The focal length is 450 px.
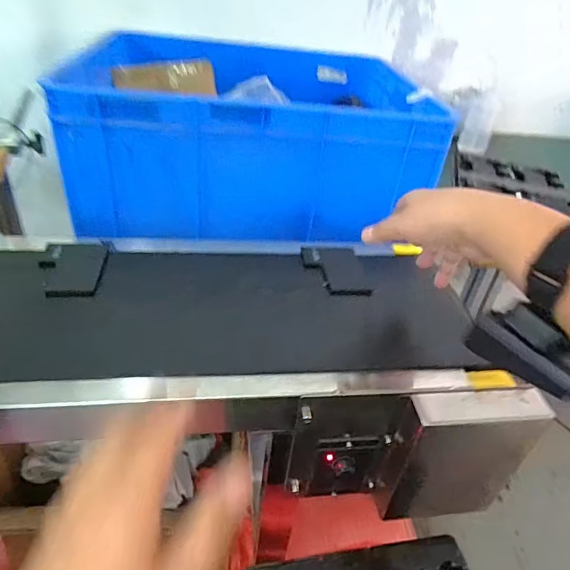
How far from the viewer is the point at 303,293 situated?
570 millimetres

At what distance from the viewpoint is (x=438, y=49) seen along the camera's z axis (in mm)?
1045

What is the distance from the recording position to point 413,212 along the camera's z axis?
0.38 metres

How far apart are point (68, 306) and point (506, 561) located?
1.13 m

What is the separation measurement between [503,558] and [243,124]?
114.6 cm

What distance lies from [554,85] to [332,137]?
816mm

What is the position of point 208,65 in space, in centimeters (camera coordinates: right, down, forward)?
(-16.1, -46.1, 94.7)

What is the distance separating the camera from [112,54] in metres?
0.89

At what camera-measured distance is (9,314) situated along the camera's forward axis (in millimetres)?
609

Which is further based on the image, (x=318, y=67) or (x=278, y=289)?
(x=318, y=67)

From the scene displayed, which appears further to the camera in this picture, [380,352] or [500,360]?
[380,352]

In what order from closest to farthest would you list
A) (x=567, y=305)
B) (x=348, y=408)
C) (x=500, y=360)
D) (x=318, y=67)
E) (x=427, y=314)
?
(x=567, y=305) < (x=500, y=360) < (x=348, y=408) < (x=427, y=314) < (x=318, y=67)

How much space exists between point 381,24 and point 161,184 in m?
0.67

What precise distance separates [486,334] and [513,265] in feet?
0.16

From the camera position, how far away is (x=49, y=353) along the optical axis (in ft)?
2.12

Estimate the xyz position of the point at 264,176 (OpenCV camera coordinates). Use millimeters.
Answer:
(-31, -166, 688)

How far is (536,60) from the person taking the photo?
1114mm

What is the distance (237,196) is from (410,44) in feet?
2.07

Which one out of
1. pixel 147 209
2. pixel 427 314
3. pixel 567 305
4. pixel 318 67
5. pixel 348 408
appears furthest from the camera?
pixel 318 67

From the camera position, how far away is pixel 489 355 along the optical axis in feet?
0.99

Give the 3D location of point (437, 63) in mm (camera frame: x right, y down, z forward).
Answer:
(356, -517, 1053)

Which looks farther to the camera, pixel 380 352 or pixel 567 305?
pixel 380 352

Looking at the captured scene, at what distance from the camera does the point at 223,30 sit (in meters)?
1.09
